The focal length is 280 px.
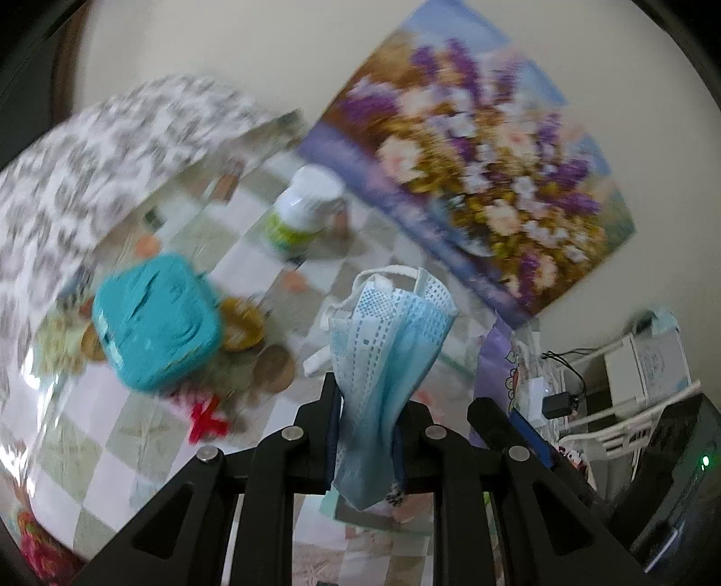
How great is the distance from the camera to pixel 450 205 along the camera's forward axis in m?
0.425

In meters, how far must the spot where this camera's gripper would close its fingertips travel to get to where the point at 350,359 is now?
0.050

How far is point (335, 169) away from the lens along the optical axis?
0.418m

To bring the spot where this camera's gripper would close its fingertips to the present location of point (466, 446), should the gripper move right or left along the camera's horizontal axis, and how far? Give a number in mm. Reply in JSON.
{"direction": "right", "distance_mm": 31}

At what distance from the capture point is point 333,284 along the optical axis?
33.4cm

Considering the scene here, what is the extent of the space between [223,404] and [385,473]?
17.9cm

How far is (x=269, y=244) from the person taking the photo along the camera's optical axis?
290 mm

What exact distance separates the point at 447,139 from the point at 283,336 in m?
0.372

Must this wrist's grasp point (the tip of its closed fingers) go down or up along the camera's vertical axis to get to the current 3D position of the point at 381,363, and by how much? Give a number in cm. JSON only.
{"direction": "up", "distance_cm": 1.9}

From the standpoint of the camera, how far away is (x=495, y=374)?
14.0 centimetres

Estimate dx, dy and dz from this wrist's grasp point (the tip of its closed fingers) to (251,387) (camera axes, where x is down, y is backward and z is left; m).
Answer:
(0.036, -0.101, 0.098)

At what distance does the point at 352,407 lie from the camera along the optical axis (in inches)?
3.34

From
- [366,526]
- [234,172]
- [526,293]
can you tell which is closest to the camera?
[366,526]

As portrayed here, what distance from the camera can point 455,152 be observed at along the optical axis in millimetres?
367

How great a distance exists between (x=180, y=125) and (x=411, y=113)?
361 mm

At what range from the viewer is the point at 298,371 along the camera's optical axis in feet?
0.871

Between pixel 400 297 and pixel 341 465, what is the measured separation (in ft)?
0.211

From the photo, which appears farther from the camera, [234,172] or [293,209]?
[234,172]

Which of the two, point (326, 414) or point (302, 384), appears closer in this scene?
point (326, 414)

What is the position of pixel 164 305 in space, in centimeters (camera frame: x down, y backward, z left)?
(-0.2, -13.8, 11.8)

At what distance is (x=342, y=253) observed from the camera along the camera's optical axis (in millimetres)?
364

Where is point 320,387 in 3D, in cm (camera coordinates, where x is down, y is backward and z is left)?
(7.8, -27.0, 3.9)

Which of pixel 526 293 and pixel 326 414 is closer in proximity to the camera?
pixel 326 414

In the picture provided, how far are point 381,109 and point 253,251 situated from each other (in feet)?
0.955

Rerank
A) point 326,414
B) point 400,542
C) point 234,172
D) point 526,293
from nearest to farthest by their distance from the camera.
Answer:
point 326,414, point 400,542, point 234,172, point 526,293

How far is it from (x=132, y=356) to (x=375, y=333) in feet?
0.461

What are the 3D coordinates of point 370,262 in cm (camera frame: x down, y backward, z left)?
(-6.6, -38.6, -1.5)
